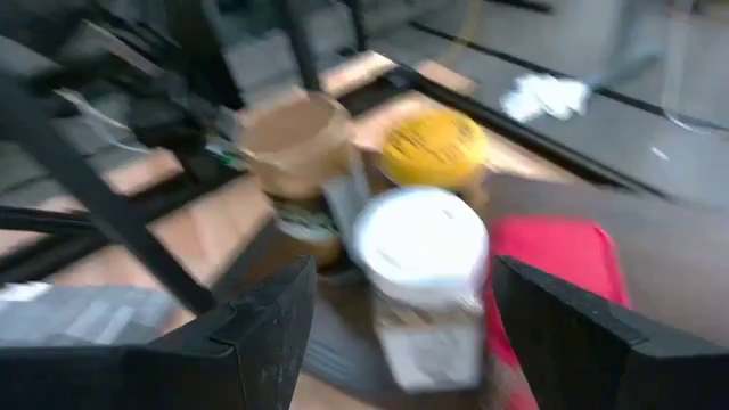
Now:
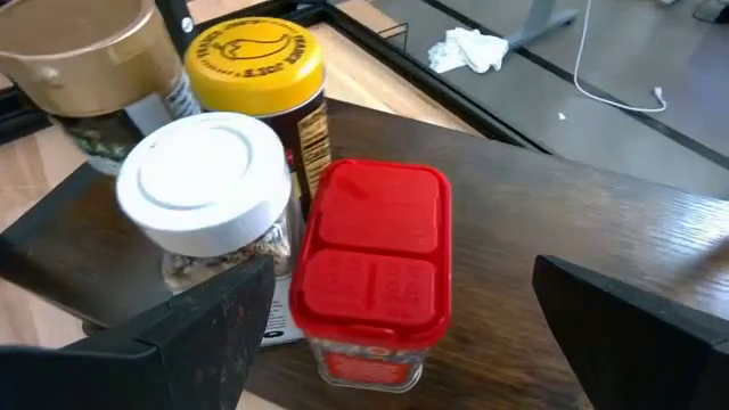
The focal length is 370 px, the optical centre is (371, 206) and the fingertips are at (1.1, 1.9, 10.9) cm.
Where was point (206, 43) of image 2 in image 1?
[398, 138]
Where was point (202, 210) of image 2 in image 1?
[430, 269]
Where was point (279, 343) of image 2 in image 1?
[447, 389]
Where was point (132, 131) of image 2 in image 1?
[322, 203]
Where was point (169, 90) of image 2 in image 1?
[349, 169]
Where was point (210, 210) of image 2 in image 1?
[441, 272]
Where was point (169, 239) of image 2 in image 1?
[405, 293]
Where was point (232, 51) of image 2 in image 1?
[419, 142]
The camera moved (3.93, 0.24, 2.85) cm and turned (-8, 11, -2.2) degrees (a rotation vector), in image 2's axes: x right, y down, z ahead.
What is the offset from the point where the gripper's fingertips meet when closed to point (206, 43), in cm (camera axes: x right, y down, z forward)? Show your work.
Same point in image 1: (398, 138)
Lens distortion: small
With the camera's turn undone = (398, 138) rotated by (8, -11, 2.2) degrees = (330, 82)
Parallax in x = 330 - 206 = 124 px
Pixels from centre = 330 - 371 = -41 px
Depth = (focal length * move right - pixels from centre * move ahead) / parallax = (370 * 3.93 - (-41) * 2.85) / 124 = (1454.1 - (-116.85)) / 124 = 1570.95 / 124 = 12.7 cm
Right of the camera = (x - centre x) * depth / focal length = (206 - 371) * 12.7 / 370 = -5.7 cm
Down from the camera = (y - centre y) * depth / focal length = (43 - 206) * 12.7 / 370 = -5.6 cm
From the fingertips = (right, down, depth) - fingertips = (-5.7, -5.6, 12.7) - (1.1, 1.9, 10.9) = (-6.8, -7.5, 1.8) cm
Would the fingertips close on that exact spot? no
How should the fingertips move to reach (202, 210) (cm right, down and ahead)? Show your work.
Same point in image 1: (430, 269)
Lens distortion: small
With the camera's turn undone = (430, 269) rotated by (8, -11, 2.2) degrees = (357, 217)
Parallax in x = 357 - 202 = 155 px
Pixels from centre = 357 - 371 = -14 px
Depth = (focal length * move right - pixels from centre * move ahead) / parallax = (370 * 3.93 - (-14) * 2.85) / 155 = (1454.1 - (-39.9)) / 155 = 1494 / 155 = 9.6 cm
Right of the camera = (x - centre x) * depth / focal length = (202 - 371) * 9.6 / 370 = -4.4 cm
Down from the camera = (y - centre y) * depth / focal length = (210 - 206) * 9.6 / 370 = 0.1 cm
From the fingertips = (right, down, depth) - fingertips = (-4.4, 0.1, 9.6) - (1.1, 1.9, 10.9) = (-5.5, -1.8, -1.3) cm
Would the fingertips close on that exact spot? no
